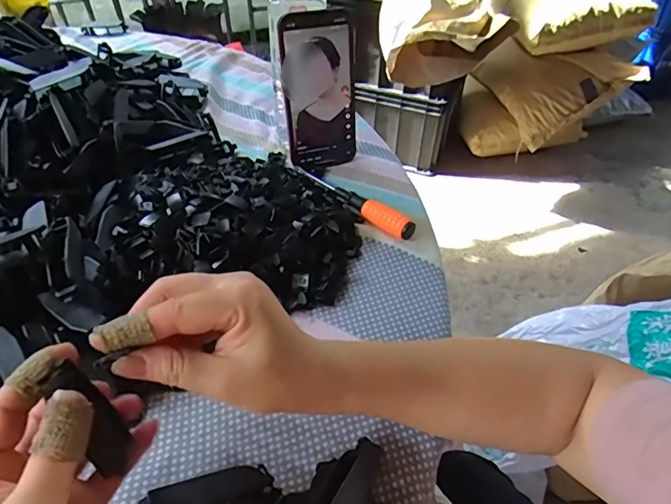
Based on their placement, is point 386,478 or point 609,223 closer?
point 386,478

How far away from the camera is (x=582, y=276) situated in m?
1.553

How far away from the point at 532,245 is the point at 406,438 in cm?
150.7

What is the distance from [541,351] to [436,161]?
175.8 cm

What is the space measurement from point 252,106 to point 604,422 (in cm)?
55.3

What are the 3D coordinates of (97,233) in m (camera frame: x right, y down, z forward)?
(-0.200, -0.015, 0.410)

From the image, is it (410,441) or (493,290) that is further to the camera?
(493,290)

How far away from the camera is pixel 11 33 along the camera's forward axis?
23.01 inches

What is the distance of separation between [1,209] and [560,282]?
1518 millimetres

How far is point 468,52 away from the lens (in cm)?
151.6

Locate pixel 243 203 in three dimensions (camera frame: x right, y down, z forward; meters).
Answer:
(-0.081, -0.043, 0.430)

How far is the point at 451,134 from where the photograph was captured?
6.702ft

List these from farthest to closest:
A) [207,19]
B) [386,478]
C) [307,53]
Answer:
[207,19] → [307,53] → [386,478]

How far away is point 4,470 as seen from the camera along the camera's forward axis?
0.221 m

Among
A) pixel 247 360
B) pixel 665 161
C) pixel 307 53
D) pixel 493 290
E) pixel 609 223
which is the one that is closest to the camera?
pixel 247 360

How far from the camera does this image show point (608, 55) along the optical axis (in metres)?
1.987

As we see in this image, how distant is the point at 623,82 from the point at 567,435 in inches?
80.78

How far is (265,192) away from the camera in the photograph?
0.438 meters

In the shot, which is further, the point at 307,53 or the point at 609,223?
the point at 609,223

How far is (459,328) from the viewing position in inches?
55.93

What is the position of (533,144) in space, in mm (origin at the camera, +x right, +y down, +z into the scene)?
(802, -433, 1974)

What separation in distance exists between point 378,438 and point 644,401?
163mm

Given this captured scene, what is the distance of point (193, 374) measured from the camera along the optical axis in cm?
24.1
